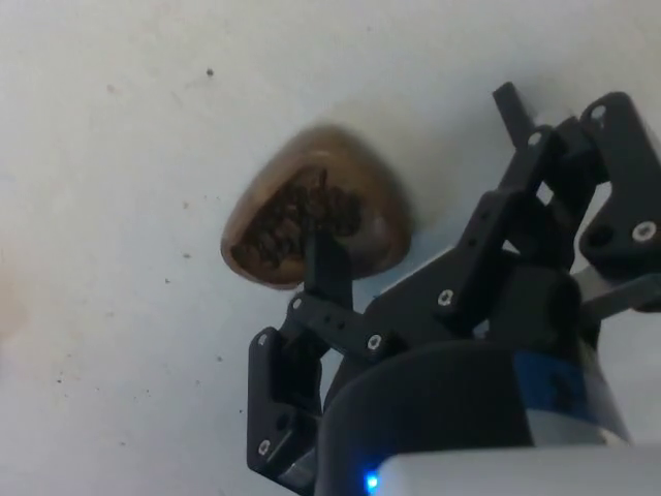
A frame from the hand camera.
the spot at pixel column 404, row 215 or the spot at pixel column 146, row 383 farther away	The spot at pixel column 146, row 383.
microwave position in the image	Not visible.
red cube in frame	No.
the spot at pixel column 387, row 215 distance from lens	28 cm.
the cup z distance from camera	30 cm.
